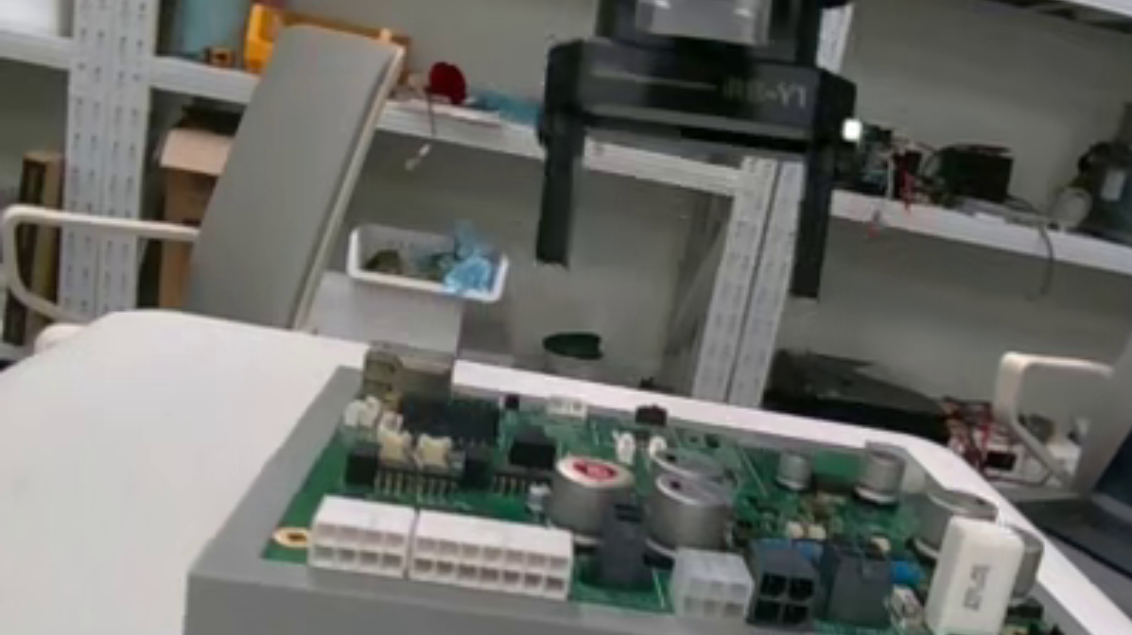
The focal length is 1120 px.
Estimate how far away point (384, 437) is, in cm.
28.3
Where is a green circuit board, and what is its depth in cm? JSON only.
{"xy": [758, 508], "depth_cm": 30.4}
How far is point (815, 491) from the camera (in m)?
0.327
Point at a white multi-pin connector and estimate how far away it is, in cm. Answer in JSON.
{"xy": [339, 534], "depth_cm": 22.0}
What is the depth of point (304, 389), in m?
0.795
